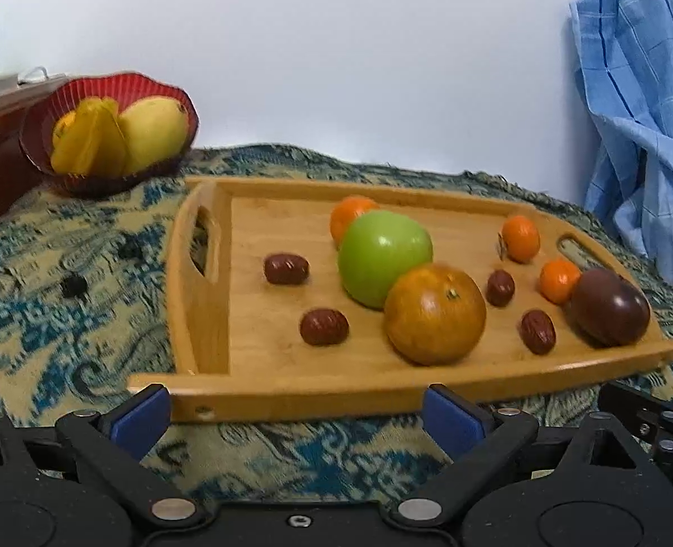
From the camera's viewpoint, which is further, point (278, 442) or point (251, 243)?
point (251, 243)

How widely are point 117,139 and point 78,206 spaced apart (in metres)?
0.082

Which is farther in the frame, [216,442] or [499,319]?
[499,319]

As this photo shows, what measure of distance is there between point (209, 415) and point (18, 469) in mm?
119

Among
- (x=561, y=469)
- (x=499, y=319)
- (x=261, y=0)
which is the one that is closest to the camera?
(x=561, y=469)

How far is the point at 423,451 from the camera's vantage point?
0.190 meters

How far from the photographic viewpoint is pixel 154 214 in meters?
0.341

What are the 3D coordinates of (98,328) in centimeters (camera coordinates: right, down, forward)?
(-13.9, 3.2, 21.7)

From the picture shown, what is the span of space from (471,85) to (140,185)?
577 mm

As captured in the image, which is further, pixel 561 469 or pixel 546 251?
pixel 546 251

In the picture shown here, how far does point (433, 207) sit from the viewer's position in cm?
43.1

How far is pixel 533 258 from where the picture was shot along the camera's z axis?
0.349m

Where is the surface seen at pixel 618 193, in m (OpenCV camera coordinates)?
(0.588, -0.167, 0.717)

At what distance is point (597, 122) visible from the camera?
2.276 ft

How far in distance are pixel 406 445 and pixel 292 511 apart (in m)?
0.145

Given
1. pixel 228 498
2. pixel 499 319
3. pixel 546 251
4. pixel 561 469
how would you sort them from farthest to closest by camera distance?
pixel 546 251, pixel 499 319, pixel 228 498, pixel 561 469

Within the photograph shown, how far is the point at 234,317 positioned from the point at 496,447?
18.2cm

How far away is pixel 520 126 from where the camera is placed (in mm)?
721

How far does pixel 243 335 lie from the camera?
225mm

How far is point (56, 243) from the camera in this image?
0.299 metres

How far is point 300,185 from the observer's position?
0.390 metres

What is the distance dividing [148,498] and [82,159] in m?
0.405

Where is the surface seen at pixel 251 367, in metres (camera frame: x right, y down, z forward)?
(-0.042, 0.047, 0.206)
